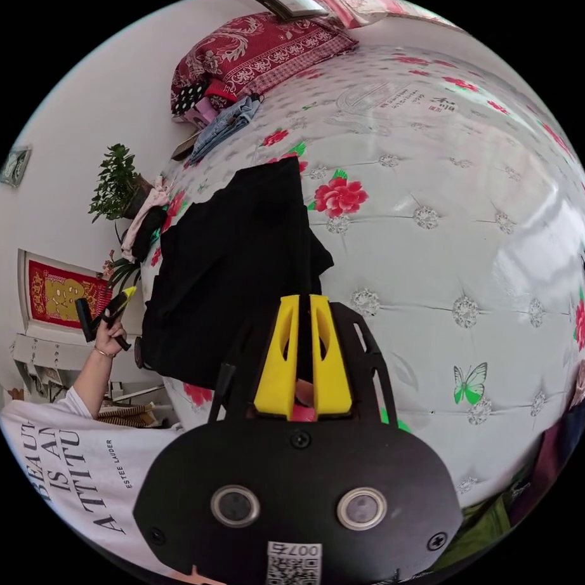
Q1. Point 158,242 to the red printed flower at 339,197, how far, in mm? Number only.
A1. 704

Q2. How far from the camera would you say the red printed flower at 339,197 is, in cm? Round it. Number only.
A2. 24

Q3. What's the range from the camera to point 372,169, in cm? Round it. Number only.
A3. 23

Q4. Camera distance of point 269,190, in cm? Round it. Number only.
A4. 27

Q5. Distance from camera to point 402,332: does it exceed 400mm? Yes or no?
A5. No.

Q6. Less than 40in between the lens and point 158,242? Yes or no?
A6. Yes.

